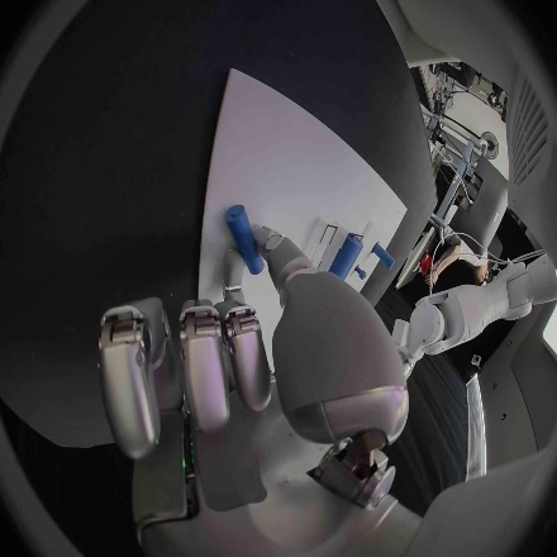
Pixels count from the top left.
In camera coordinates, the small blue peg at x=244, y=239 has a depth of 12.1 centimetres.
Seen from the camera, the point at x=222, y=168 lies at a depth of 9.5 centimetres.
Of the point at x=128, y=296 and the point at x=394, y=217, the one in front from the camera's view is the point at x=128, y=296.
